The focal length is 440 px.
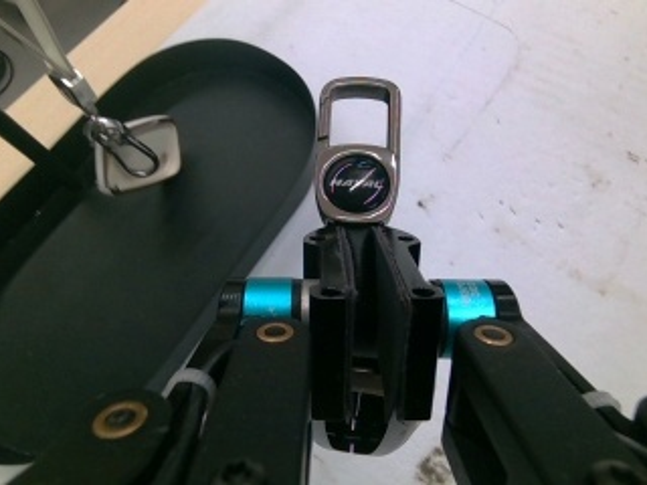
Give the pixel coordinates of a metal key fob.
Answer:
[358,168]

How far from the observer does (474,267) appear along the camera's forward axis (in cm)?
27.4

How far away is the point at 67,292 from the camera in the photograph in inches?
10.97

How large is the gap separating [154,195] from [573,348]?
28.1cm

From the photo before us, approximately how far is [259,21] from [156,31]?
3.58 inches

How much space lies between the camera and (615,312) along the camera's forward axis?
260 millimetres

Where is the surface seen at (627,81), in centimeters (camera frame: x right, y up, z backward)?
(21.8, 11.5, -31.6)

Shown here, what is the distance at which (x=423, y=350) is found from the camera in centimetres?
8.2

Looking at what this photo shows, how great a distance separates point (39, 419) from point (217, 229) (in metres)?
0.15

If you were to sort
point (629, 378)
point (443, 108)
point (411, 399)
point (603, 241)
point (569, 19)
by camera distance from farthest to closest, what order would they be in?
point (569, 19) → point (443, 108) → point (603, 241) → point (629, 378) → point (411, 399)

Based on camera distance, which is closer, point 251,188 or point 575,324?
point 575,324

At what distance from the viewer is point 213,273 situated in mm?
278

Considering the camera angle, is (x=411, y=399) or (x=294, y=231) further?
(x=294, y=231)

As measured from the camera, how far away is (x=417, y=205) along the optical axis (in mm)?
290

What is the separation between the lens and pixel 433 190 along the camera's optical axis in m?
0.29

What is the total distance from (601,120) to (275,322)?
32.2 cm

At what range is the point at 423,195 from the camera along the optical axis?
0.961ft

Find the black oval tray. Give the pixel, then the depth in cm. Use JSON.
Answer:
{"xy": [39, 334], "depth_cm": 26.9}

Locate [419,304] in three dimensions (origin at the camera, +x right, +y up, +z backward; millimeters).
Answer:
(17, -11, -80)
